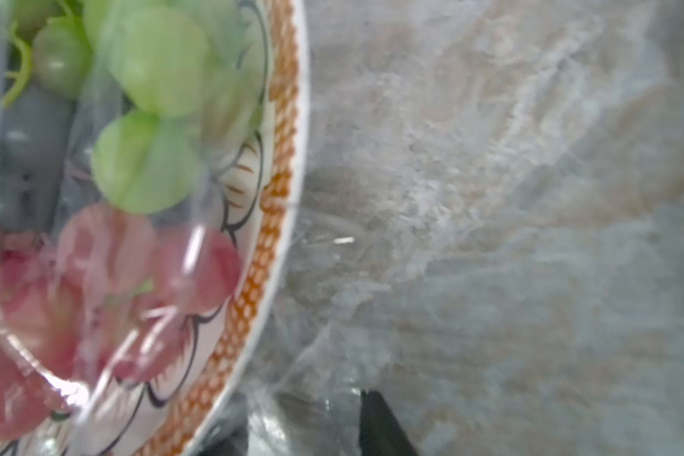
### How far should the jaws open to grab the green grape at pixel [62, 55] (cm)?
approximately 1.7 centimetres

